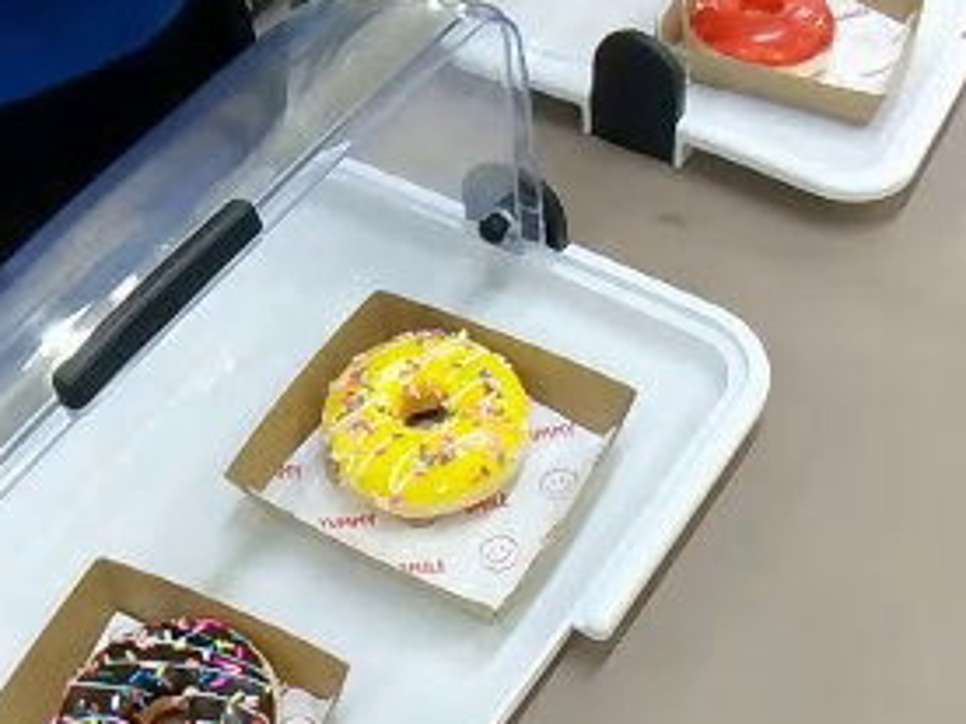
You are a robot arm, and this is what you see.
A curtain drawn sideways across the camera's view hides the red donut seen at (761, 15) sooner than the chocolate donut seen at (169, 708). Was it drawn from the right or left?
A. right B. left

A. right

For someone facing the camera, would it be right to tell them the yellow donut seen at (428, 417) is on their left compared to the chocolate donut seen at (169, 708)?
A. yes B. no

A. yes

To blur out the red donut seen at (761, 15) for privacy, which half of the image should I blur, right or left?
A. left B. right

B. right

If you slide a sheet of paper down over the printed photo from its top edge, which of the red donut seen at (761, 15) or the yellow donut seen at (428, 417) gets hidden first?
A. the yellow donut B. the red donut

B. the red donut

